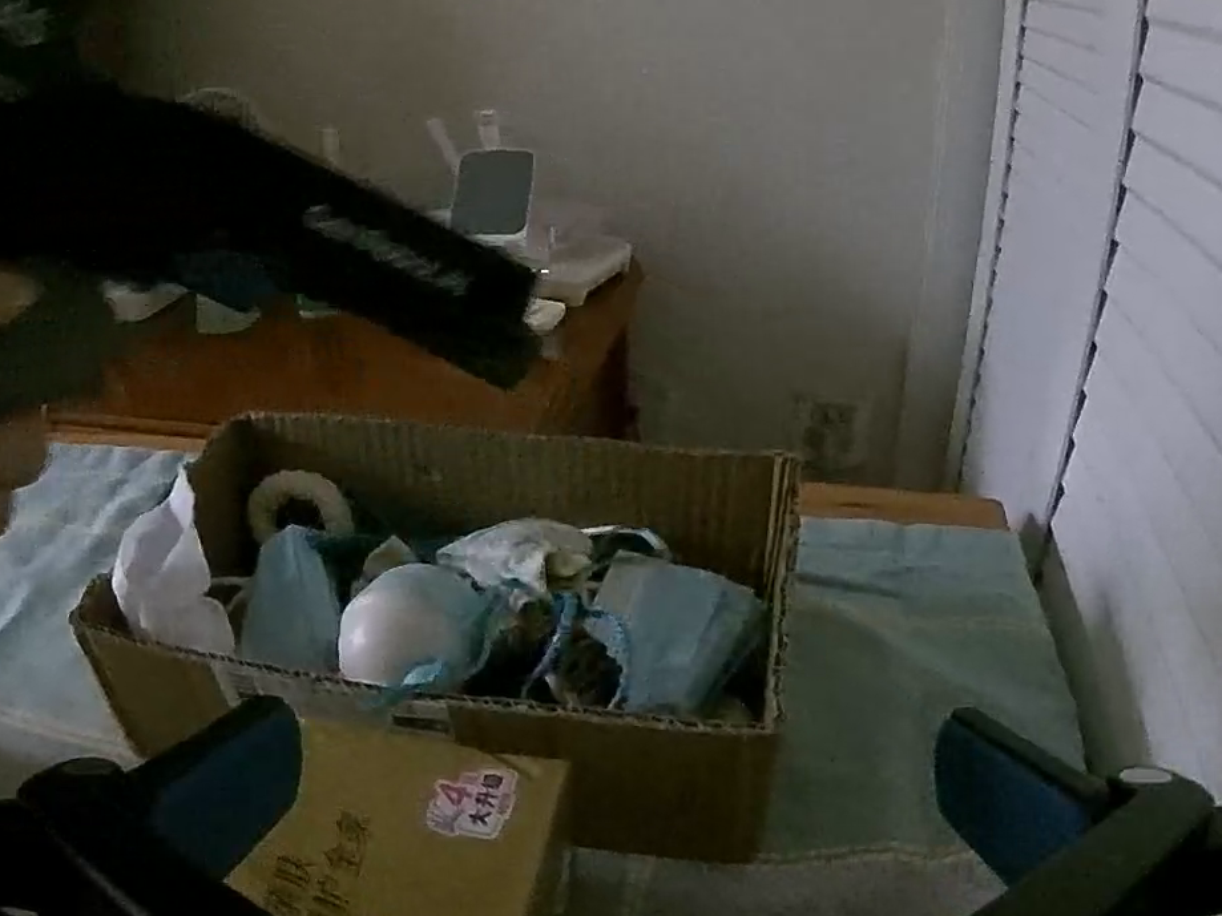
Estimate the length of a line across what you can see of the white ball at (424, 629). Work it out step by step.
Real size ≈ 4.2 cm
Opposite edges: (343, 613), (479, 640)
Size in the image = √((479 − 343)² + (640 − 613)²) = 139 px
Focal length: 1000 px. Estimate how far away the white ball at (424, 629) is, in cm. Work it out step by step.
Distance from the camera = focal length × real size ÷ size in the image = 1000 × 4.2 ÷ 139 = 30.2 cm
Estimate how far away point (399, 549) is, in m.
0.357
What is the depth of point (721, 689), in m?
0.314
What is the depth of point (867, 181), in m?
0.900
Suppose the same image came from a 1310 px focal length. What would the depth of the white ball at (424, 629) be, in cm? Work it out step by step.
Distance from the camera = focal length × real size ÷ size in the image = 1310 × 4.2 ÷ 139 = 39.6 cm
